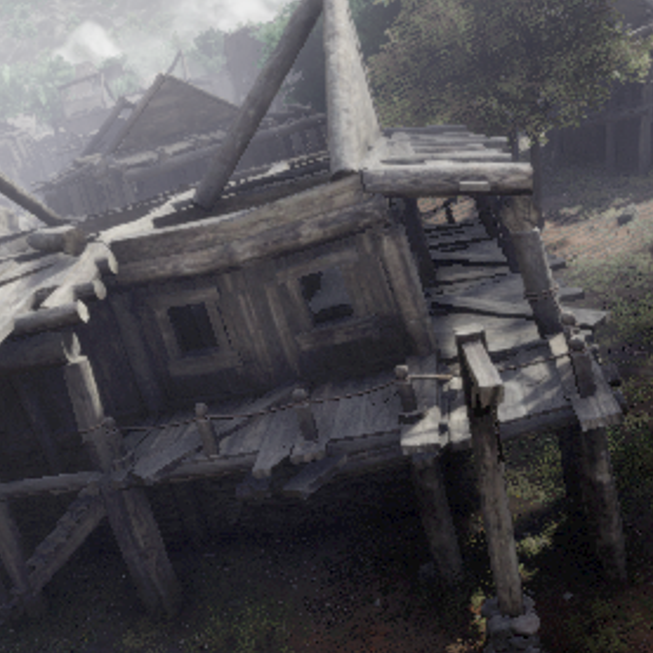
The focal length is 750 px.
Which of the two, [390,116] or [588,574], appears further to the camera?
[390,116]

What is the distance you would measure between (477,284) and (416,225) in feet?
5.88

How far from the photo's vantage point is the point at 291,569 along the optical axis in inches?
501

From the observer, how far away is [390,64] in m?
27.6

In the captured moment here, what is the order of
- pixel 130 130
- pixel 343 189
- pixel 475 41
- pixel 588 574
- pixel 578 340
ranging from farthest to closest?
pixel 130 130, pixel 475 41, pixel 343 189, pixel 588 574, pixel 578 340

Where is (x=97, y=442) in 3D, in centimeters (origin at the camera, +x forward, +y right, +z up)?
(1127, -356, -180)

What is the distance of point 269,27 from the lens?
52.2m

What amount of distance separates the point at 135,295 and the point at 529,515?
7.70m

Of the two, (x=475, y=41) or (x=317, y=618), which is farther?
(x=475, y=41)

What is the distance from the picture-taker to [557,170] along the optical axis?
4034 cm

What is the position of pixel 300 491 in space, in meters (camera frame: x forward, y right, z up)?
(10.17, -0.37, -2.30)

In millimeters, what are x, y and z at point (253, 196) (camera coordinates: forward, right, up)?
(14920, -1459, 2357)

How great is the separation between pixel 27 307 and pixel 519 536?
8576 mm

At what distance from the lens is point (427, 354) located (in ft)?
41.3

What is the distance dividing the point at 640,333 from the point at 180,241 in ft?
40.6

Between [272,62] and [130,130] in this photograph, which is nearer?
[272,62]

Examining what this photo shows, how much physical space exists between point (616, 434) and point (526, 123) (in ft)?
48.8

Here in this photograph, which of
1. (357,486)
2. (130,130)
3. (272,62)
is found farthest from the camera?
(130,130)

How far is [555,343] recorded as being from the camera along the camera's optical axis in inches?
478

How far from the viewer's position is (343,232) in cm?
1233

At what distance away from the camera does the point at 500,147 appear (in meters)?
16.2

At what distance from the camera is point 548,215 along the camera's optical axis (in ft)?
108

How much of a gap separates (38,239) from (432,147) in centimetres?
798
